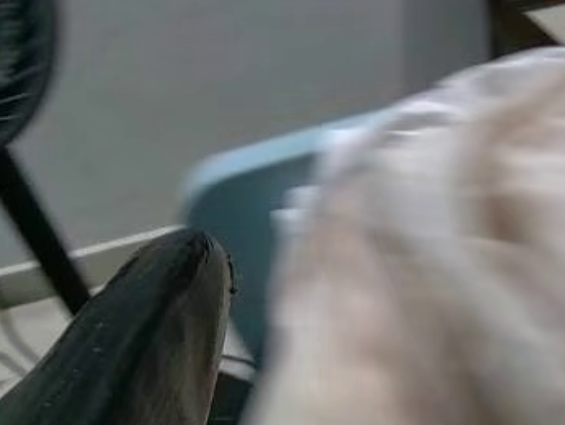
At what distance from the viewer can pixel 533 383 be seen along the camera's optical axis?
0.411 ft

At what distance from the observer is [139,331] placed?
0.237 feet

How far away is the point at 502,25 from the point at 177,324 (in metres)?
0.942

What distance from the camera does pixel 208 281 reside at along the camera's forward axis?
9.5cm

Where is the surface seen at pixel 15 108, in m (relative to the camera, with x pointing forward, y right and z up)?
(0.552, -0.205, 0.079)

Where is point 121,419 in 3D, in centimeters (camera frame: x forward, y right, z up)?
(6.4, -1.5, -2.0)

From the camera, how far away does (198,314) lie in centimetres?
8.8

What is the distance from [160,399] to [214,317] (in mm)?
24

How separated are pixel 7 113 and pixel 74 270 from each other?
28.5 cm

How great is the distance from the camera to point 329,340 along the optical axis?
15.3 cm

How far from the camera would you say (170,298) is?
0.261 ft

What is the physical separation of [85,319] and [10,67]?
51.2 cm

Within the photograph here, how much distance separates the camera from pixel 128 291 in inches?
3.19

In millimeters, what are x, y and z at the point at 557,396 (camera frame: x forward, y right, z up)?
(122, 54, -36)

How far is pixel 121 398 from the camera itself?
6.5 centimetres

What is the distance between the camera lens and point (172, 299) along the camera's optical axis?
3.13 inches
